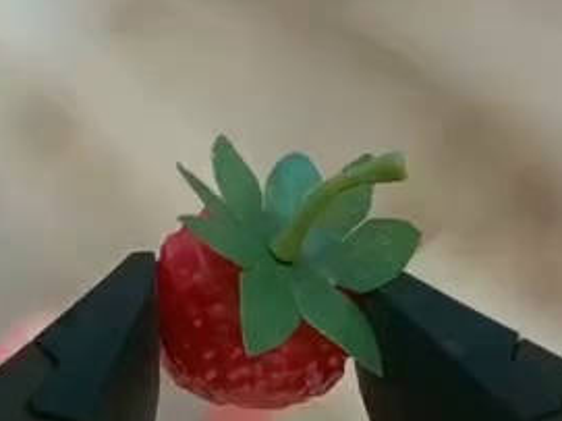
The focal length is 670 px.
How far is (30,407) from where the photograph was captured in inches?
2.34

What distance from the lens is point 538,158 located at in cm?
25.9

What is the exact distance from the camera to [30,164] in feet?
0.98

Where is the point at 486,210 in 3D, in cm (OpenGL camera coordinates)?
(7.6, 0.0, -26.3)

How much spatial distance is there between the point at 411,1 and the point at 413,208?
0.264 feet

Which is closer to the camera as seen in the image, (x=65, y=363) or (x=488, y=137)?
(x=65, y=363)

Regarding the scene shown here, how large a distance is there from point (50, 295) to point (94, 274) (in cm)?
2.4

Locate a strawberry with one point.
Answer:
(251, 326)

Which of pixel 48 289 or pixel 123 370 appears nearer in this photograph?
pixel 123 370

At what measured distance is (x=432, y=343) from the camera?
79mm

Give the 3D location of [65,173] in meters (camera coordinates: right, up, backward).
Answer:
(-0.098, 0.017, -0.297)

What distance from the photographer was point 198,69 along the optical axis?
28.3cm

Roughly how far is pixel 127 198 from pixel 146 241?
21 millimetres

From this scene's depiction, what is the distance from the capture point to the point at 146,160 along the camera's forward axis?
28.9 cm

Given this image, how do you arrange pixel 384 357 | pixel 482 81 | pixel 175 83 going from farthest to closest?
pixel 175 83, pixel 482 81, pixel 384 357

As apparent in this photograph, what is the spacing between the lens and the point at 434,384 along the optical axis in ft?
0.26

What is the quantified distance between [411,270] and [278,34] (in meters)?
0.11

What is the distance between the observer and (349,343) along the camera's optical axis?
9.3 centimetres
